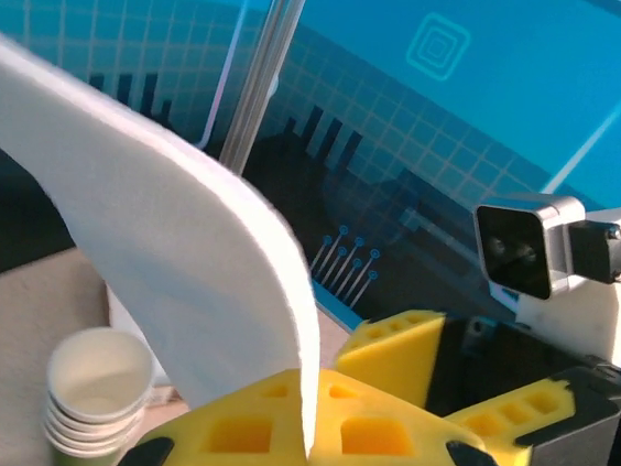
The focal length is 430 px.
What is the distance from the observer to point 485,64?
60.1cm

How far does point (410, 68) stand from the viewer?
0.657 metres

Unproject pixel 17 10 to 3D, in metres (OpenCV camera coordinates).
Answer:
(-0.296, -0.224, 0.423)

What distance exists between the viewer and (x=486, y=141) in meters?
0.633

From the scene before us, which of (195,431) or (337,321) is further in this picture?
(337,321)

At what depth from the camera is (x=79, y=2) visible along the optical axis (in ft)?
1.532

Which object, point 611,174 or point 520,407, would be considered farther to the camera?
point 611,174

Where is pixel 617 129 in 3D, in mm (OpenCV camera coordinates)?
(389, -131, 546)

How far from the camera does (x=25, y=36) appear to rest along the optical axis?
44.4 cm

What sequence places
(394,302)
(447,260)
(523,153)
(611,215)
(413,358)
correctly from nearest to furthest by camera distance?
(611,215) → (413,358) → (523,153) → (447,260) → (394,302)

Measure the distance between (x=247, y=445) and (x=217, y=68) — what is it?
715 mm

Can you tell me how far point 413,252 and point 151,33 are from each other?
526 mm

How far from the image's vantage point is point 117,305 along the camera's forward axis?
594mm

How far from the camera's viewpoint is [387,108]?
2.281ft

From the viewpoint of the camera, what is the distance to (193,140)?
2.511 ft

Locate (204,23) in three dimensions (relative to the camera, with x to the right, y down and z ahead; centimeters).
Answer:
(-15.6, -30.7, 62.4)

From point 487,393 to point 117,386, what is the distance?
12.32 inches

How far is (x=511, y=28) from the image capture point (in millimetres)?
571

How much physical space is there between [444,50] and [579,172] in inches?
9.97

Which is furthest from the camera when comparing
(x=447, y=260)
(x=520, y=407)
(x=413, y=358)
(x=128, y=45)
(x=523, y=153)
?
(x=447, y=260)

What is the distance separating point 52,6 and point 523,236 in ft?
1.676

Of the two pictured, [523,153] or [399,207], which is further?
[399,207]

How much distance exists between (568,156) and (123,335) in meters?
0.593
